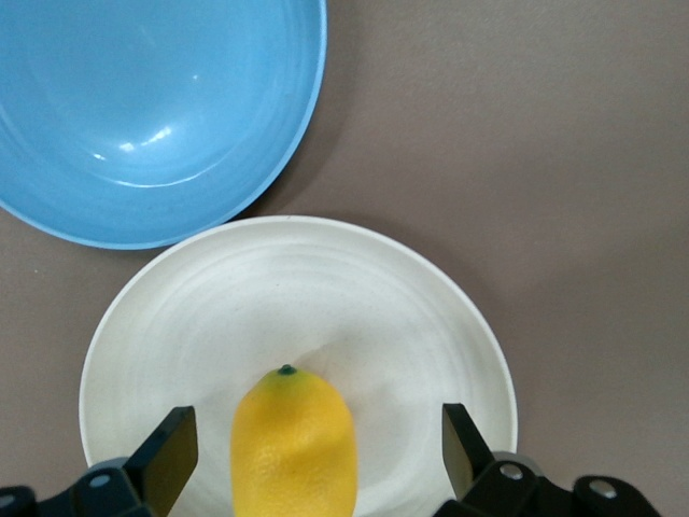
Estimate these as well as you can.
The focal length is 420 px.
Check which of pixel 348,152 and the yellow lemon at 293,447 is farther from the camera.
Pixel 348,152 is the more distant one.
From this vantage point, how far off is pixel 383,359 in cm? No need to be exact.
I'd estimate 22 centimeters.
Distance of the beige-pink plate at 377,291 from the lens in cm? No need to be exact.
The depth is 21 centimeters.
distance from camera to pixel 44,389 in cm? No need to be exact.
I'd say 25 centimeters.
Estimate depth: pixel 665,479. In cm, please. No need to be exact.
Close to 23 centimeters.
